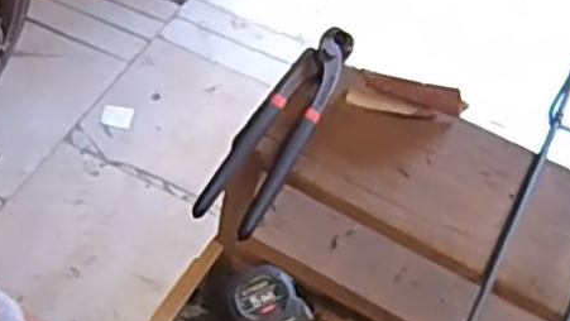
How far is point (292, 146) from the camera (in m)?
0.60
